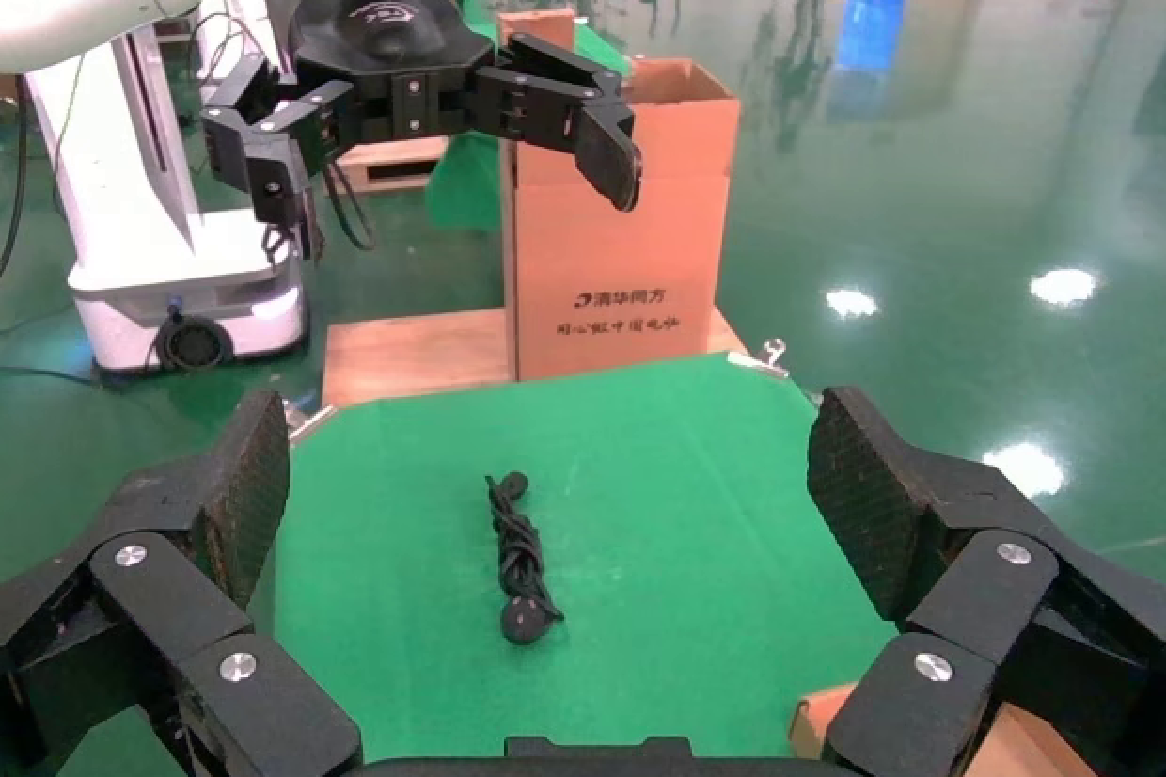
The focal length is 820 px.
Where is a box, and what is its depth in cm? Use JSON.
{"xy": [610, 269], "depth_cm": 133.0}
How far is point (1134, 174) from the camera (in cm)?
248.2
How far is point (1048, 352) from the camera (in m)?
1.78
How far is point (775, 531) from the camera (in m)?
0.76
